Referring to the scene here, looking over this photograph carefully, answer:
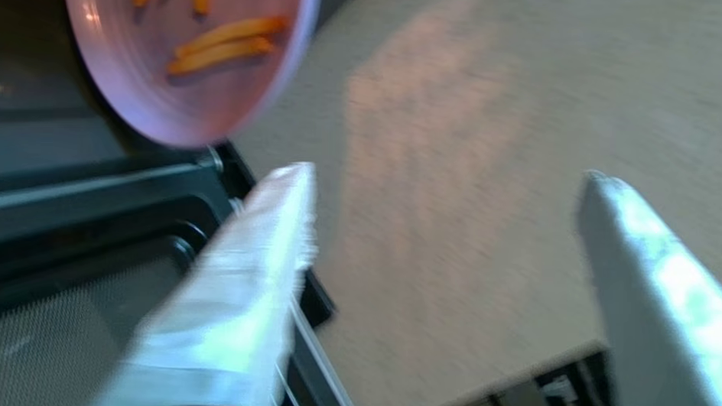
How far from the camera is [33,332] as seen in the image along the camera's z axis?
286 millimetres

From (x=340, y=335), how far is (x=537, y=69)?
240 millimetres

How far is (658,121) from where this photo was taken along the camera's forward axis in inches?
9.70

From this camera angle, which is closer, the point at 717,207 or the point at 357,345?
the point at 717,207

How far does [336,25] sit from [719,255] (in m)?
0.265

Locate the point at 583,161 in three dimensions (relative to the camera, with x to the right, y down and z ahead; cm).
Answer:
(12.6, -2.4, 26.9)

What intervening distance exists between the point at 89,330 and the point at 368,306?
7.03 inches

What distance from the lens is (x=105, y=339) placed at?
308 millimetres

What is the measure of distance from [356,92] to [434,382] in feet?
0.698

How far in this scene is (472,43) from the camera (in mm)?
287

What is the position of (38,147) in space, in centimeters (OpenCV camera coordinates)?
(-19.8, -3.4, 31.7)

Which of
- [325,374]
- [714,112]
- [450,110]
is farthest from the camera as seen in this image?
[325,374]

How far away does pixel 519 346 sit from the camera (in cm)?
31.1

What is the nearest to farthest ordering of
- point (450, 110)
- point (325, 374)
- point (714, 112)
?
point (714, 112) < point (450, 110) < point (325, 374)

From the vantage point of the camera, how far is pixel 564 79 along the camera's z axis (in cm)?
26.6

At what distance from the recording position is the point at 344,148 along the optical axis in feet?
1.135

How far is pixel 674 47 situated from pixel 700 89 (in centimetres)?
2.5

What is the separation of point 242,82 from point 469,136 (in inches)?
5.54

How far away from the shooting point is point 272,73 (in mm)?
271

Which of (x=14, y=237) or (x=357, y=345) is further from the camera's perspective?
(x=357, y=345)

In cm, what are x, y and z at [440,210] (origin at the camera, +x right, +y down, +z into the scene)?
(5.3, 0.5, 32.0)

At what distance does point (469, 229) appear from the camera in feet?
1.025
